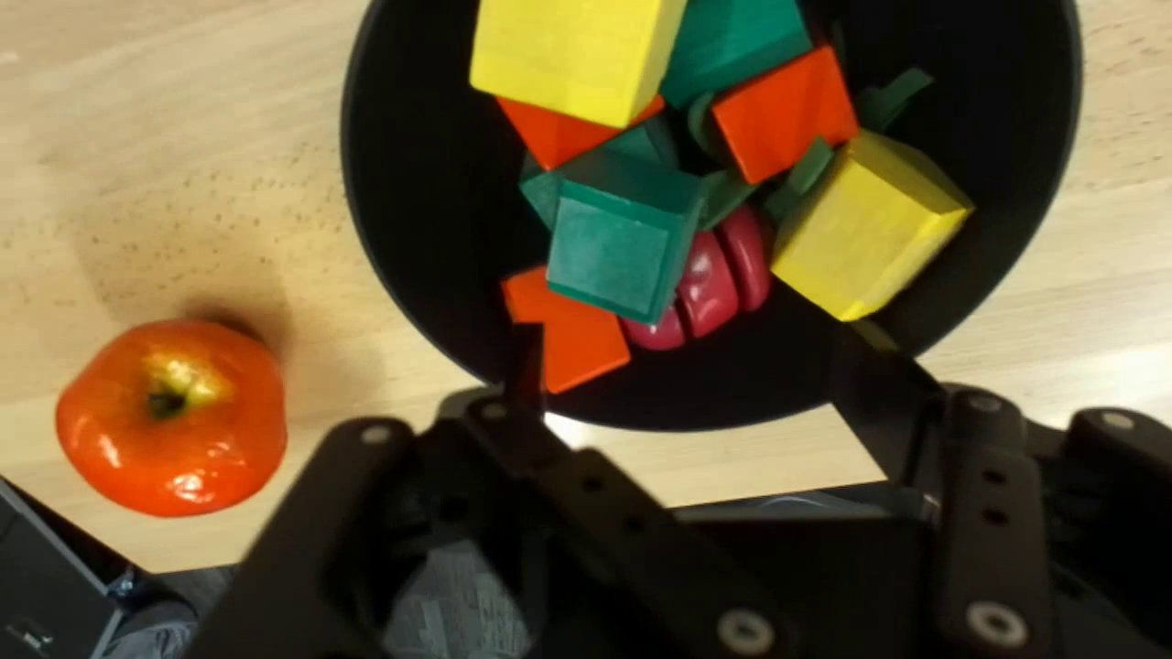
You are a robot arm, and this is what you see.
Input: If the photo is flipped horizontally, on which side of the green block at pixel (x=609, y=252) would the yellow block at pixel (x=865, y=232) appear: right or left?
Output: Left
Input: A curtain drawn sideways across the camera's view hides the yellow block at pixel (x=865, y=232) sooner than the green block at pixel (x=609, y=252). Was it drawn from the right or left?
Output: Right
